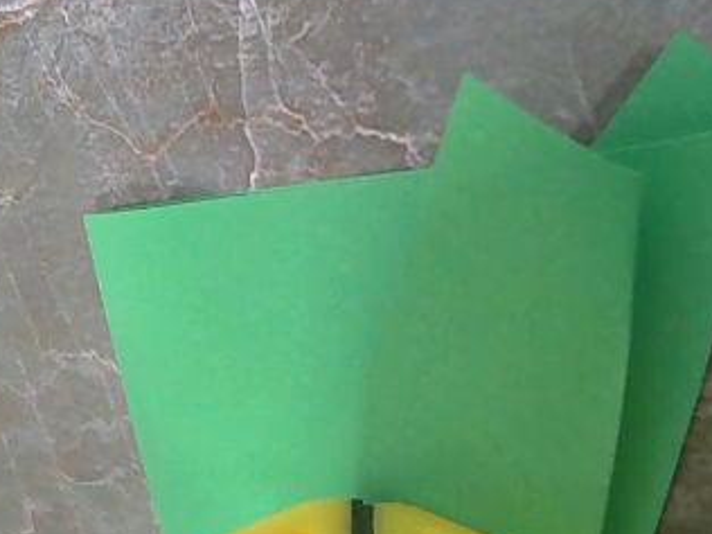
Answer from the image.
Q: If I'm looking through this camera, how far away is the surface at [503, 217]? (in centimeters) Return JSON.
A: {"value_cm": 7.5}
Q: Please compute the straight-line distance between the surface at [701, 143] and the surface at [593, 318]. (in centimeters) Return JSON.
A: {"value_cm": 1.7}
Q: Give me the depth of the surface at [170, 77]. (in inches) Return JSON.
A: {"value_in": 3.9}
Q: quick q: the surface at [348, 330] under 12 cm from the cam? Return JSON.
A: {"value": true}
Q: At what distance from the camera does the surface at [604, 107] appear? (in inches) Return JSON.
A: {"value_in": 2.6}
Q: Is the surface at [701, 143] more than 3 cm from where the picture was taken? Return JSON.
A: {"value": true}
